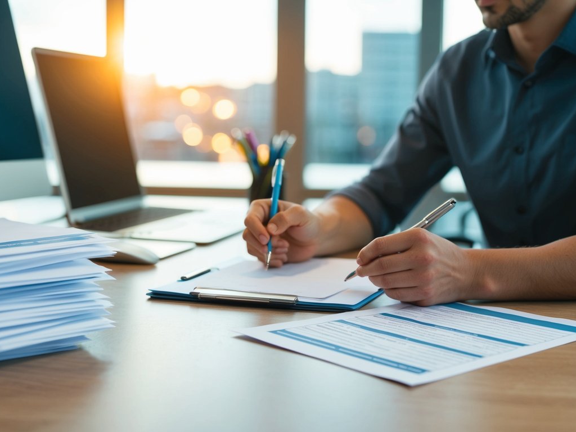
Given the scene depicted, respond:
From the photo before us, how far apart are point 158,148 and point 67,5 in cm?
73

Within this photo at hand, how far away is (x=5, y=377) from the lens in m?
0.59

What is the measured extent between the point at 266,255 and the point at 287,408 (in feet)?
1.75

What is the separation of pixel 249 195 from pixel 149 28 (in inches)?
59.6

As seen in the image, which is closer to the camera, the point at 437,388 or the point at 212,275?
the point at 437,388

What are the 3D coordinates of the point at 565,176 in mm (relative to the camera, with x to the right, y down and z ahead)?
(593, -85, 1328)

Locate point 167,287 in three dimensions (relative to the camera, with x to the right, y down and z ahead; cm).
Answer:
(-18, 11, 91)

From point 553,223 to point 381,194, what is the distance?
0.39 meters

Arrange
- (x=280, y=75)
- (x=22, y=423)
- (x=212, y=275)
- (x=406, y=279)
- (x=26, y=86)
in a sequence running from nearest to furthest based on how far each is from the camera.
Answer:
(x=22, y=423), (x=406, y=279), (x=212, y=275), (x=26, y=86), (x=280, y=75)

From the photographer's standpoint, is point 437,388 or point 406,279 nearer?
point 437,388

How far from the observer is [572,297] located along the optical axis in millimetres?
918

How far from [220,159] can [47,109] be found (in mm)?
1516

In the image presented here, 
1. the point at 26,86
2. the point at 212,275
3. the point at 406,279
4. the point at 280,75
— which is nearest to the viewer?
the point at 406,279

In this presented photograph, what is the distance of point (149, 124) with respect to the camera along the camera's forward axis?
2.96 metres

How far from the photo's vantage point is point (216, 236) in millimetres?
1398

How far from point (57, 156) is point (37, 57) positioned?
23cm

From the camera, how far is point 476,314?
81 cm

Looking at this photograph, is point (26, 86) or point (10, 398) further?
point (26, 86)

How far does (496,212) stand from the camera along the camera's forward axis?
147 centimetres

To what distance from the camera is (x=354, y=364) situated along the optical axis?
62 centimetres

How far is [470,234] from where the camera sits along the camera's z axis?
2593 mm

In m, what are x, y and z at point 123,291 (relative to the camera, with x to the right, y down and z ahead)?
(-0.25, 0.11, 0.92)

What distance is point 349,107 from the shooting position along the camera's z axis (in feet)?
9.16
